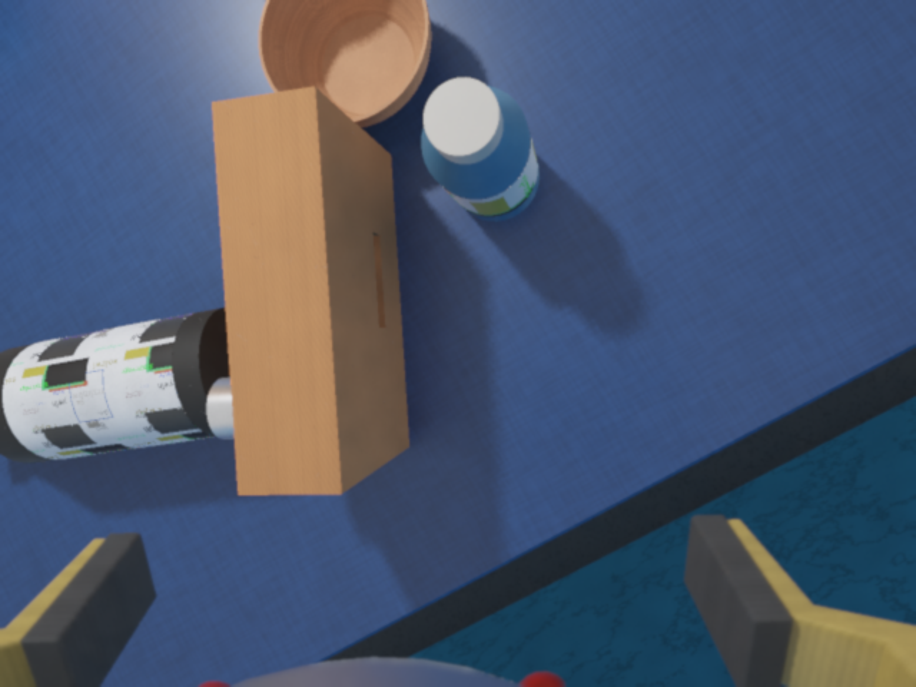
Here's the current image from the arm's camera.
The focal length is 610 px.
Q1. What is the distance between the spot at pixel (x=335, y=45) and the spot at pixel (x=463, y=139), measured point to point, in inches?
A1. 6.2

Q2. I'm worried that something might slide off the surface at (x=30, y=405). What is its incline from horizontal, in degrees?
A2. 3

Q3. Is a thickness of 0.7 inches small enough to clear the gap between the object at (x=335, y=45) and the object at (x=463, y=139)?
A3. Yes

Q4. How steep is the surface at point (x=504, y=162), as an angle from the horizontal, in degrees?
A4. 61

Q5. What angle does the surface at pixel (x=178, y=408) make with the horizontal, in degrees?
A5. 26

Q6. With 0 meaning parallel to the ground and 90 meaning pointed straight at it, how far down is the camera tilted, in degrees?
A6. 79

